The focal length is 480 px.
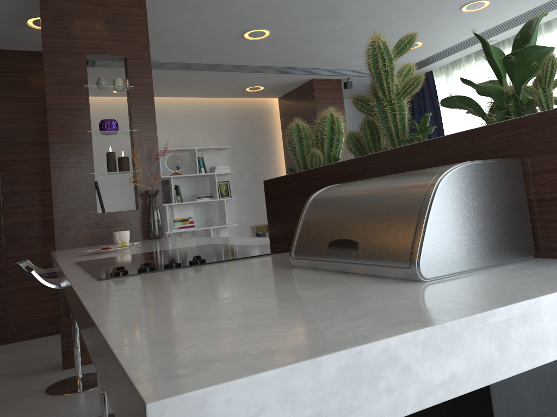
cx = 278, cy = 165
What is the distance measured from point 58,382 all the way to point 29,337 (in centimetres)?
156

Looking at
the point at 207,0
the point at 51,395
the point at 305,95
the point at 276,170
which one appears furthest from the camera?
the point at 276,170

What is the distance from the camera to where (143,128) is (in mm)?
3495

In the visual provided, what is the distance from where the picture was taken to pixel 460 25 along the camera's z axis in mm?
4933

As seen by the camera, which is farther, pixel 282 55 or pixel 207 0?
pixel 282 55

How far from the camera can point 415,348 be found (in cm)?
38

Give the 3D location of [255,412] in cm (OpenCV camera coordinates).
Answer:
(-2, 16, 32)

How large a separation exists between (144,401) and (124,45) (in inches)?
139

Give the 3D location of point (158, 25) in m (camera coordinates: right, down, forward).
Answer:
(-1.03, -1.21, 4.12)

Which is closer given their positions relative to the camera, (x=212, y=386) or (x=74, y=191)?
(x=212, y=386)

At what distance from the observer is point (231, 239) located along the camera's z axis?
7.14ft

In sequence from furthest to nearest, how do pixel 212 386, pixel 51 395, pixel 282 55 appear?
pixel 282 55, pixel 51 395, pixel 212 386

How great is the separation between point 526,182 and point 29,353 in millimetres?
3917

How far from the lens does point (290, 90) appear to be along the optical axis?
6879 mm

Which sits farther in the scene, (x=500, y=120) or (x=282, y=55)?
(x=282, y=55)

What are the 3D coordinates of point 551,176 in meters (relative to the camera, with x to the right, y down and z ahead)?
(0.37, 0.01, 0.66)

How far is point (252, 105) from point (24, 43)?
354cm

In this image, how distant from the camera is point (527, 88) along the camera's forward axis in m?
0.72

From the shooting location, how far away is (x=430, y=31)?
197 inches

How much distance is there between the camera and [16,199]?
13.7ft

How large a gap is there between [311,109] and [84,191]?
3739 mm

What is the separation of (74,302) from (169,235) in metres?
5.40

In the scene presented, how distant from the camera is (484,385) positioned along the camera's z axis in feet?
1.33
